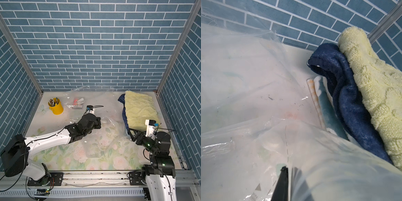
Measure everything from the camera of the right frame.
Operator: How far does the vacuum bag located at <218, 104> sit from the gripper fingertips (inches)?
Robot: Approximately 9.1 in.
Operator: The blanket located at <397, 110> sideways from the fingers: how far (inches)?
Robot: 7.1 in right.
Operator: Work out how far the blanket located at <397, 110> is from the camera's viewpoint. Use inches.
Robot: Approximately 7.7 in.
